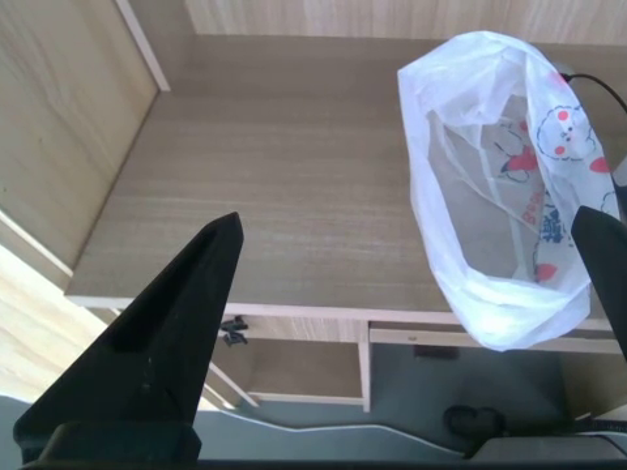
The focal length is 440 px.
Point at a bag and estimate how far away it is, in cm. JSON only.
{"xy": [510, 167], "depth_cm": 54.5}
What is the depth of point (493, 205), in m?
0.515
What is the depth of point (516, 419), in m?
1.058
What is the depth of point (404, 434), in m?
1.045
